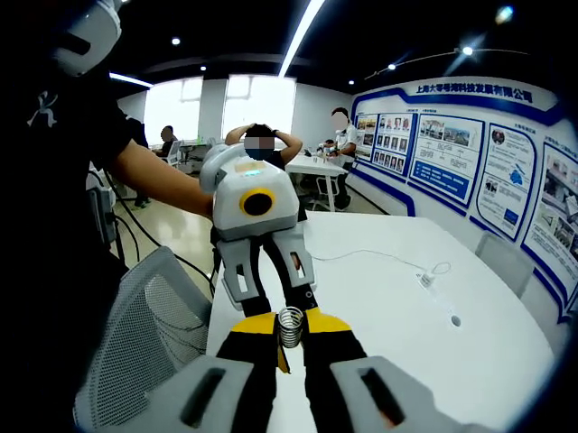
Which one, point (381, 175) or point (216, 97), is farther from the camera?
point (216, 97)

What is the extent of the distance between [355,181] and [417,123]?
2.226m

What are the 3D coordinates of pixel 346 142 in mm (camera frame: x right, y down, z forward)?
(769, -1146, 2473)

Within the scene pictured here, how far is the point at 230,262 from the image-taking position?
0.538 feet

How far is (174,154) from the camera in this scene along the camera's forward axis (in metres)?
2.983

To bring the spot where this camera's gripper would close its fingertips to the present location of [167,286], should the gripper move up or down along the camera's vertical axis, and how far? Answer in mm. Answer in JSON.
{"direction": "down", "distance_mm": 51}

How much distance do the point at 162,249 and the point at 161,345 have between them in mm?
172

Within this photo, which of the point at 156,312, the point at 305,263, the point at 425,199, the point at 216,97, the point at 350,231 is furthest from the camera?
the point at 216,97

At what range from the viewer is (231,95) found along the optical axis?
3.686 m

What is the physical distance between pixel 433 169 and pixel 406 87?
5.155 feet

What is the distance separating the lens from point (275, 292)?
1.358 feet

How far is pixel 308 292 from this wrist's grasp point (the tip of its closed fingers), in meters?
0.030

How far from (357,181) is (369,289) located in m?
4.135

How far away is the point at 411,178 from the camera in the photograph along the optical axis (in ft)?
8.148

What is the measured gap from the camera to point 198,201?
0.850 feet

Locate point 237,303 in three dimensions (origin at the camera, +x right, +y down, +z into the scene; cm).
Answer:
(-4.8, 7.0, 15.0)

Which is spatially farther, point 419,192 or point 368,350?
point 419,192

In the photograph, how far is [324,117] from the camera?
4.268 metres

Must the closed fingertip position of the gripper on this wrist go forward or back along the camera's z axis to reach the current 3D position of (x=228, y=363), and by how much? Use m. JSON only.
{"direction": "back", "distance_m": 0.075}

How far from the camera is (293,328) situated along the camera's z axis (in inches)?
4.16

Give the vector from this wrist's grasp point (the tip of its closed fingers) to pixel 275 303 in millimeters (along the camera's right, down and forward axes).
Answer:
(-40, 112, 259)

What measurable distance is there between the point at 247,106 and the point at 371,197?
3.554 metres

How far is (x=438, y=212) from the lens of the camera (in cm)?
197.9

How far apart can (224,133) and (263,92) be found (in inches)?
55.30

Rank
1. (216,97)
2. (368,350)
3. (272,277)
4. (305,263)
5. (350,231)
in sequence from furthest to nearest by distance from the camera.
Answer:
(216,97) > (350,231) > (272,277) > (368,350) > (305,263)

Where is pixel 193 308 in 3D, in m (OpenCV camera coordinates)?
(-0.198, 0.173, 0.318)

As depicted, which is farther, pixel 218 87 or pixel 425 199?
pixel 218 87
